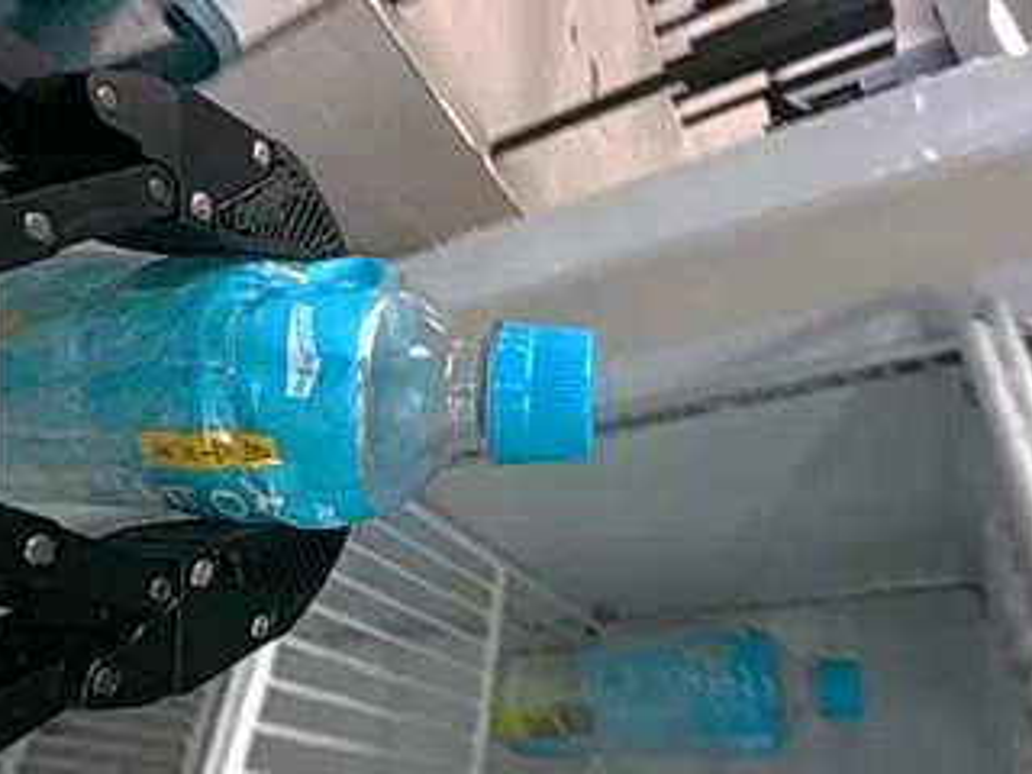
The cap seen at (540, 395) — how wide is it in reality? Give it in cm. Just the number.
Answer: 2.2
